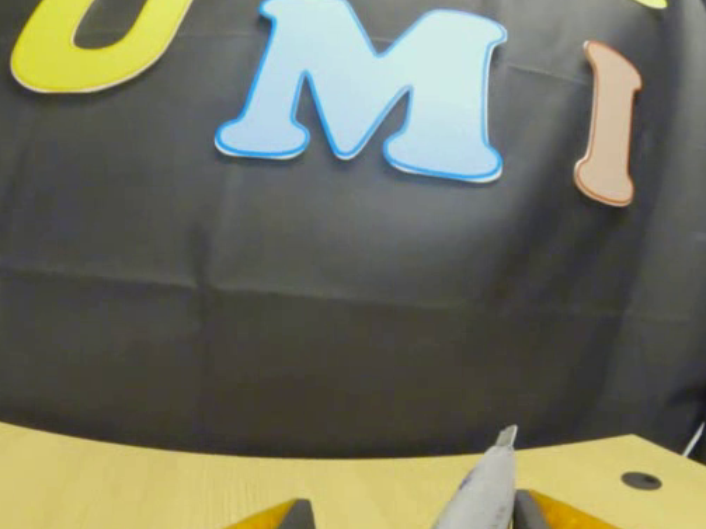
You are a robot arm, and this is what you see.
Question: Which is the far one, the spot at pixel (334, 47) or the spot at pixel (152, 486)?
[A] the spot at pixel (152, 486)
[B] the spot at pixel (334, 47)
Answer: B

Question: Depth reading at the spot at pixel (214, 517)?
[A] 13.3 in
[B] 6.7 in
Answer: A

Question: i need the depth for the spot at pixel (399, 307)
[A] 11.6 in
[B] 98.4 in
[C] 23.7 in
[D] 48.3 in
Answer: C

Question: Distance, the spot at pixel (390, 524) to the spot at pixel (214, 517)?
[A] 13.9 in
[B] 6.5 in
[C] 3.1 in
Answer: B

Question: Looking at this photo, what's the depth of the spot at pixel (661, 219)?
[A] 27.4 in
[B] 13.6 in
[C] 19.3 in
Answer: A

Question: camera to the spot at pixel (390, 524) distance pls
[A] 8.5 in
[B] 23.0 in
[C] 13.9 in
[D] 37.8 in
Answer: C

